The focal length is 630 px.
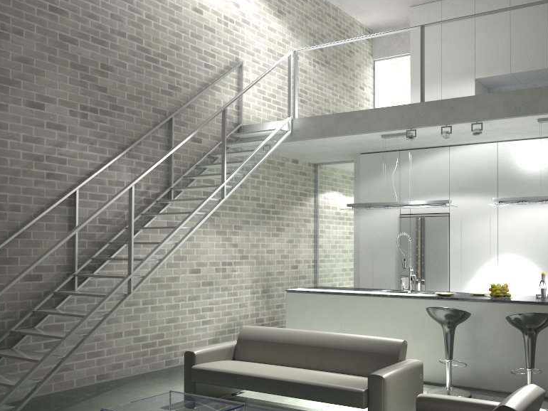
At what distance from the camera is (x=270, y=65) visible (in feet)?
32.8

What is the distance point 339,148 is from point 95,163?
3726 mm

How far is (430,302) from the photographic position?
7.04 m

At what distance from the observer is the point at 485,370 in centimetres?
665

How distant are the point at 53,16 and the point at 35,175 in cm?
170

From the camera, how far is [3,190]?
6176mm

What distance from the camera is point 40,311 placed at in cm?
625

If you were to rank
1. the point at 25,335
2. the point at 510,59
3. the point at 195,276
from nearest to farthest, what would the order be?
the point at 25,335, the point at 195,276, the point at 510,59

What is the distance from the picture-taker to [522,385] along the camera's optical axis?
21.1 feet

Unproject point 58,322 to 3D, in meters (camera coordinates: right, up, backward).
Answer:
(-2.26, -1.23, -6.61)

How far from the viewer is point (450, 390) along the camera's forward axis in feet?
20.9

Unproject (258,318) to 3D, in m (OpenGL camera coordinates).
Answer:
(-0.23, -1.72, -9.51)

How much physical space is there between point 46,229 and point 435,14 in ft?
26.6

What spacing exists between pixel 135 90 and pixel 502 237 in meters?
5.15

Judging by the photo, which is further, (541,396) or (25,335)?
(25,335)

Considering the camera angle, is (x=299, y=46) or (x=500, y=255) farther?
(x=299, y=46)

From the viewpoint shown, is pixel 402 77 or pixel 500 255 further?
pixel 402 77

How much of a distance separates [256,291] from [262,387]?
4114mm

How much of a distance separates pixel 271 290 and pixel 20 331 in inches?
176

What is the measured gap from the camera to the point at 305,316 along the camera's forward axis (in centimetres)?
797

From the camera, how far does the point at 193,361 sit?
5.93 metres

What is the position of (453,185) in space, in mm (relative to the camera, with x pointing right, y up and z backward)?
(2551, 287, -8919)

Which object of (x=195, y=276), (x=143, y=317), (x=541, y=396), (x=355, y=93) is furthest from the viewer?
(x=355, y=93)
